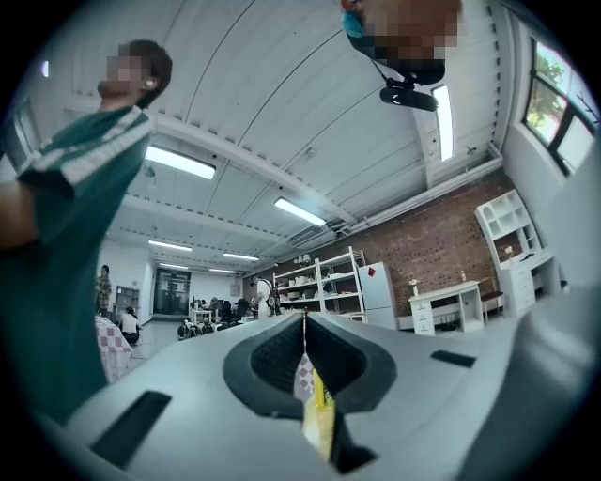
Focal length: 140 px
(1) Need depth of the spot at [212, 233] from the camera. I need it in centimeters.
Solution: 362.0
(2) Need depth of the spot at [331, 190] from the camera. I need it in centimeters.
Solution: 258.3
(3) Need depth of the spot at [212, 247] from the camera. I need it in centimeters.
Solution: 446.8
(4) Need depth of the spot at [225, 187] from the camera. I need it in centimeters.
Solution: 219.6
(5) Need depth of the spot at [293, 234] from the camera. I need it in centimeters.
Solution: 402.3
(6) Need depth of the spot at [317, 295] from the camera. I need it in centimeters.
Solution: 354.1
